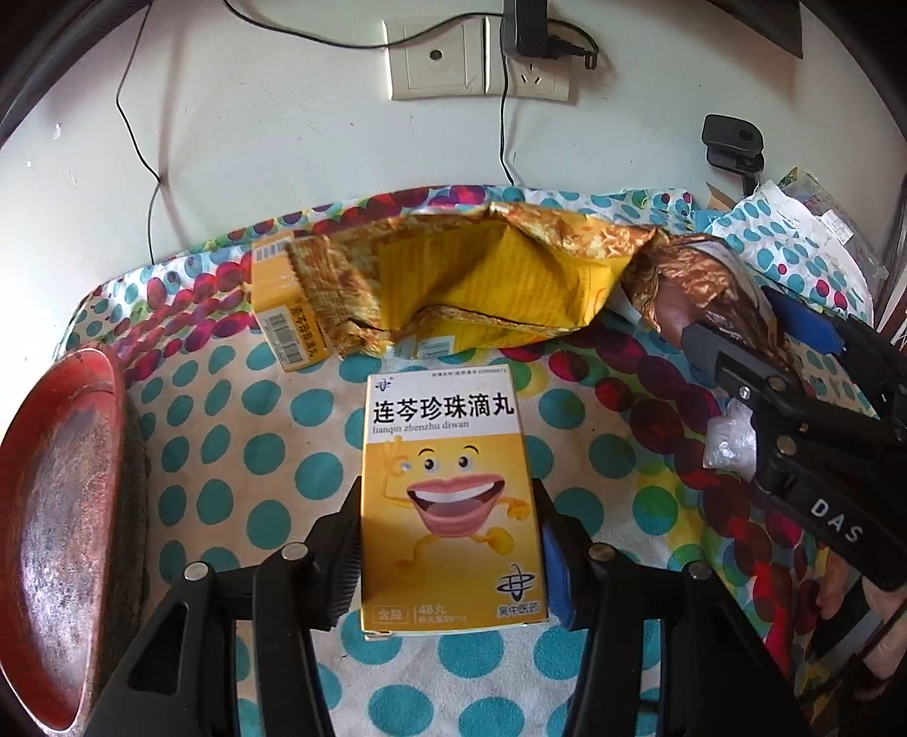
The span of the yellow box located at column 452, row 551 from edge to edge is 5 cm.
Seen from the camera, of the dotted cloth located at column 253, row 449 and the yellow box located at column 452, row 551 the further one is the dotted cloth.
